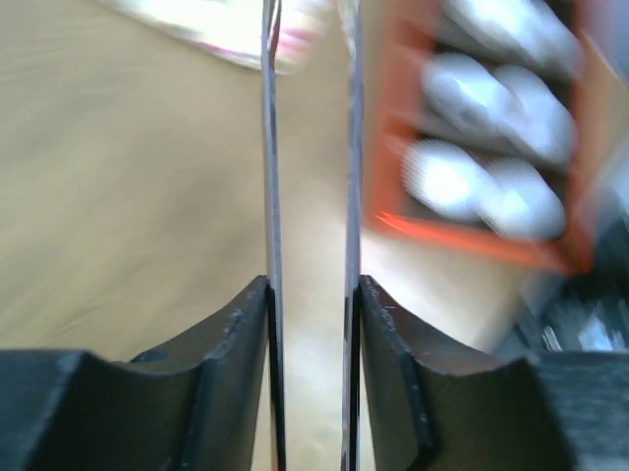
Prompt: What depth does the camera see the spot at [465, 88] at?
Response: 41 cm.

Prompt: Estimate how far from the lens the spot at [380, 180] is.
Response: 39 cm.

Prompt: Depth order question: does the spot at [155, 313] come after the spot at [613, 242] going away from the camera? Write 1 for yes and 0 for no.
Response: 0

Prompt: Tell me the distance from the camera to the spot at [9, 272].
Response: 34 cm.

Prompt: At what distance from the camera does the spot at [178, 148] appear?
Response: 38 cm.

